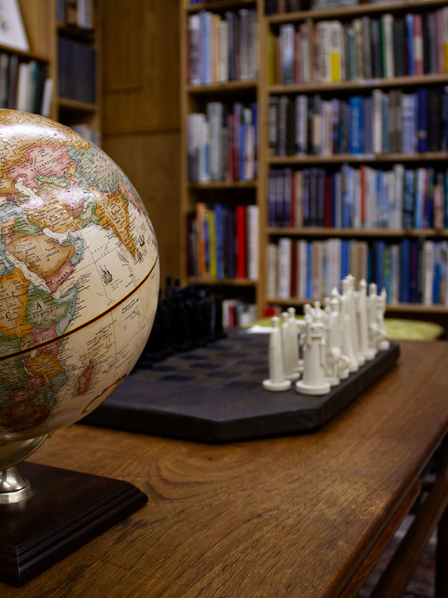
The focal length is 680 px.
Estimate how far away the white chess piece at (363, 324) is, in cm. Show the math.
Opposite edges: (364, 279), (368, 360)
Physical span ≈ 18.6 cm
Apparent span = √((368 - 364)² + (360 - 279)²) = 81 px
Distance = focal length · physical span / apparent span = 680 · 18.6 / 81 = 156.1 cm
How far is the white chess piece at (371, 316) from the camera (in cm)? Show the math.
Opposite edges: (372, 283), (371, 359)
Physical span ≈ 18.3 cm
Apparent span = √((372 - 371)² + (359 - 283)²) = 76 px
Distance = focal length · physical span / apparent span = 680 · 18.3 / 76 = 163.7 cm
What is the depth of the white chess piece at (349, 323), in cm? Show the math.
Opposite edges: (347, 275), (351, 372)
Physical span ≈ 21.1 cm
Apparent span = √((351 - 347)² + (372 - 275)²) = 97 px
Distance = focal length · physical span / apparent span = 680 · 21.1 / 97 = 147.9 cm
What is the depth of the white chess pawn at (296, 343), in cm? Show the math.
Opposite edges: (293, 307), (295, 380)
Physical span ≈ 14.9 cm
Apparent span = √((295 - 293)² + (380 - 307)²) = 73 px
Distance = focal length · physical span / apparent span = 680 · 14.9 / 73 = 138.8 cm
